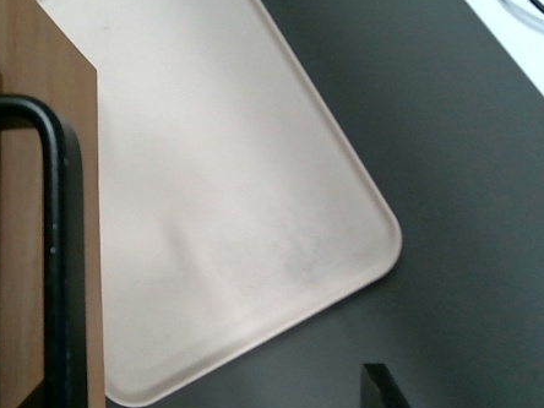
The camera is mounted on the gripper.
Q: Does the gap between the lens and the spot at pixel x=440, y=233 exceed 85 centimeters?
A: no
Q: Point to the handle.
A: x=65, y=283
